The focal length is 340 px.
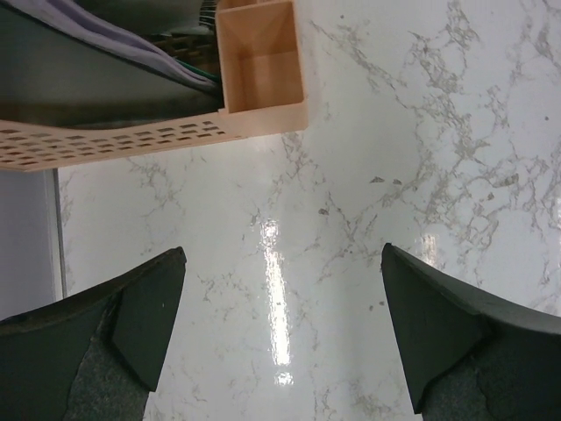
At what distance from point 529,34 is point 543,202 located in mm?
164

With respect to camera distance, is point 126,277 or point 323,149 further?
point 323,149

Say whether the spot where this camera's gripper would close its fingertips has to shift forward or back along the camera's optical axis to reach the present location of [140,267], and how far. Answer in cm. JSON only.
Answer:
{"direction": "back", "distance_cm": 3.2}

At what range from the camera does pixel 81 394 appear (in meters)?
0.07

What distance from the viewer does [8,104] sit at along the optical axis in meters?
0.21

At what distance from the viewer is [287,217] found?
356 mm

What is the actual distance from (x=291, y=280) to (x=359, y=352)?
4.01 inches

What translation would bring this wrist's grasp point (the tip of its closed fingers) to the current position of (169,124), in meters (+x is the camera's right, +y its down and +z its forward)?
(-0.093, -0.090, 0.131)

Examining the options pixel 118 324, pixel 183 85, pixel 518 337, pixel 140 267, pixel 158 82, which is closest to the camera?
pixel 518 337

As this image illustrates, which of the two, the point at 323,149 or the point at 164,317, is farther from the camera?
the point at 323,149

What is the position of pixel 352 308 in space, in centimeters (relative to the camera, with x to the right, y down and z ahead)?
(6.9, 9.9, 35.2)

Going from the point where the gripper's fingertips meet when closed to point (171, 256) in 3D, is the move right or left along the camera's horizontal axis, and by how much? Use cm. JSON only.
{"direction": "left", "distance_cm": 4.2}

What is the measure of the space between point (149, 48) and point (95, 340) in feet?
0.42

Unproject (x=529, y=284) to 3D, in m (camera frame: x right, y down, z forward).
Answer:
(0.241, 0.072, 0.336)

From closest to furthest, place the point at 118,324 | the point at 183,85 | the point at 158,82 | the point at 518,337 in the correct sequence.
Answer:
the point at 518,337, the point at 118,324, the point at 158,82, the point at 183,85

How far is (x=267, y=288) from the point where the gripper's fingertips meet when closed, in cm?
22.0

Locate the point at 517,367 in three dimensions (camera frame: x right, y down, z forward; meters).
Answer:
(0.042, 0.028, 0.062)

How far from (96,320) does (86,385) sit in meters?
0.01

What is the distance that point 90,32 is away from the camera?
11.5 centimetres

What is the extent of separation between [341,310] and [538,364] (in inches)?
12.07

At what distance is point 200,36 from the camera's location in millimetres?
297

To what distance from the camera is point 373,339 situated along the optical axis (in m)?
0.35

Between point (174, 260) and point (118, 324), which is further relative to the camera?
point (174, 260)

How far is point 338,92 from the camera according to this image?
0.35 m

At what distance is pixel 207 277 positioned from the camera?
0.36 meters

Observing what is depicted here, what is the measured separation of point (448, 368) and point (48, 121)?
0.28 meters

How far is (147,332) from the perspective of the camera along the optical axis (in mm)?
109
